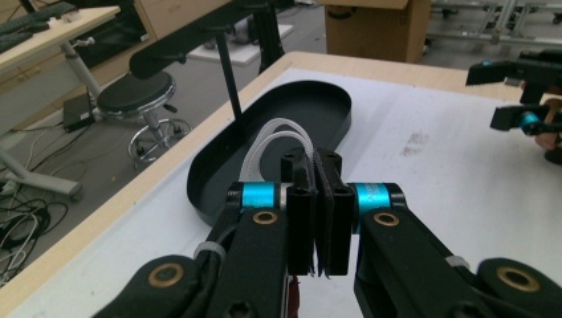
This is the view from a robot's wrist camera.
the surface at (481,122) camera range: 0.395 m.
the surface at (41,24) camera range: 1.242 m.
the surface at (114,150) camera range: 1.611 m.
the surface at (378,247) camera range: 0.063 m.
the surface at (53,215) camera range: 1.317 m.
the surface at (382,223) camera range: 0.070 m.
